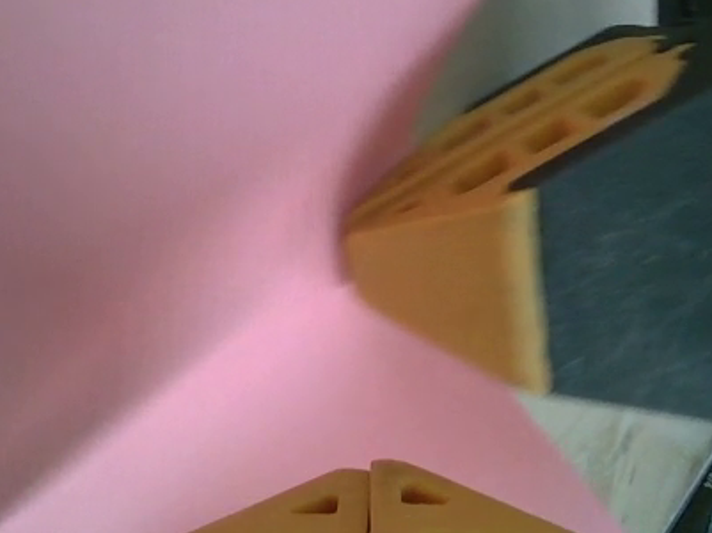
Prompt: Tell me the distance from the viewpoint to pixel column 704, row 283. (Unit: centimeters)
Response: 10.6 cm

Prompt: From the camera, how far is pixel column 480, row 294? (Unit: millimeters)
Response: 109 mm

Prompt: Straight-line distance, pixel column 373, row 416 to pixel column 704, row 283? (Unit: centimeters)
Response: 7.3 cm

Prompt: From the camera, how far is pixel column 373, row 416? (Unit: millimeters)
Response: 150 mm

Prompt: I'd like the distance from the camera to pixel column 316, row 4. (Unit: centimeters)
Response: 11.0 cm

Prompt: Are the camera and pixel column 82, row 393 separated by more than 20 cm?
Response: no

